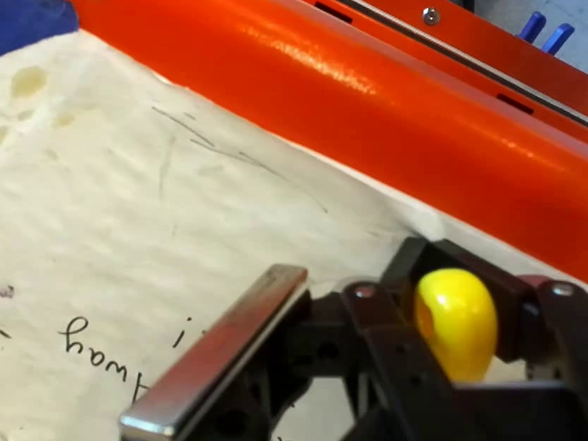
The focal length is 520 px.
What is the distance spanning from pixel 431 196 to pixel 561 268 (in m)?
0.05

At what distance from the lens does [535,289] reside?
0.12 meters

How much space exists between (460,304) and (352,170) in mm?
59

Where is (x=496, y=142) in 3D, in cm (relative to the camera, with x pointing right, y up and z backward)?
(6.2, 2.4, -15.3)

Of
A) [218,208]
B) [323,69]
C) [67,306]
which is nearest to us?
[323,69]

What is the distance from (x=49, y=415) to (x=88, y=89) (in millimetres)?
145

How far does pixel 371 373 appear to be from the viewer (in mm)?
100

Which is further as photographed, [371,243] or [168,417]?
[371,243]

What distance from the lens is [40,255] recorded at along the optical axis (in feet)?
0.65

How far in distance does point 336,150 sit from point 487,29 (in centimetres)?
59.3

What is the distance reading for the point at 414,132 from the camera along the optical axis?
15.5 cm

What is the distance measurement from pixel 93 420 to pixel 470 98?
200 mm

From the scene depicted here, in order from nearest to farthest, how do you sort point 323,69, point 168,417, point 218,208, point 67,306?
point 168,417
point 323,69
point 218,208
point 67,306

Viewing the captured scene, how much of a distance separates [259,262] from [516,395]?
0.348 ft

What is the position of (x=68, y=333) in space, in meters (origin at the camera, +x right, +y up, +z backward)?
(-0.088, -0.044, -0.213)

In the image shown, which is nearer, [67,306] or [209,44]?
[209,44]

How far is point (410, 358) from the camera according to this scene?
0.311ft

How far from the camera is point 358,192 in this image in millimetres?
164

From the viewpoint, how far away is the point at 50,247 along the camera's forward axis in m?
0.20

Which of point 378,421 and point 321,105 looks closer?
point 378,421

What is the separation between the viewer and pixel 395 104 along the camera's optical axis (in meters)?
0.15

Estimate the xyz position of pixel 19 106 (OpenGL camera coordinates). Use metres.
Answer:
(-0.089, 0.037, -0.178)

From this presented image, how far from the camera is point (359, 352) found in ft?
0.37
